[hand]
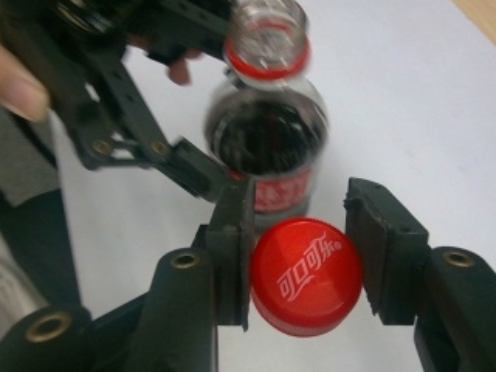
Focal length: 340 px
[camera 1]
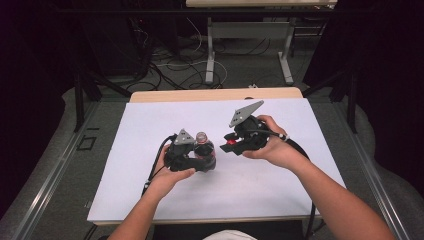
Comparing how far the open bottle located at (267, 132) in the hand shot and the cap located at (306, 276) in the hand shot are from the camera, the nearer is the cap.
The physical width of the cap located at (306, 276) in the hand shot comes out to 2.7 cm.
